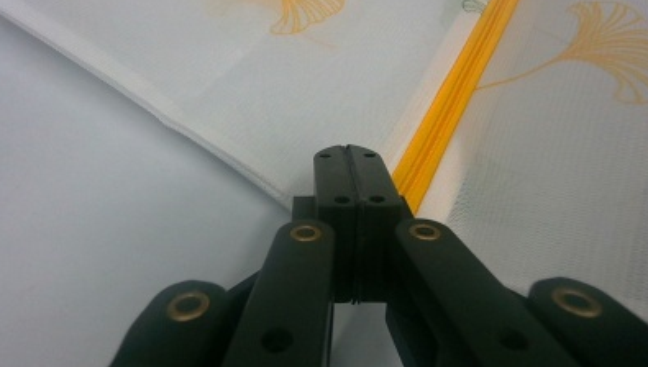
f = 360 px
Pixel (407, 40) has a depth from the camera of 14.5 centimetres.
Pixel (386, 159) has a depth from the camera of 11.5 centimetres.
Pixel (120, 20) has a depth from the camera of 12.7 centimetres.
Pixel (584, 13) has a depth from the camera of 16.8 centimetres.
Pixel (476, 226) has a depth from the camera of 10.9 centimetres.
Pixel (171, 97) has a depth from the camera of 11.6 centimetres.
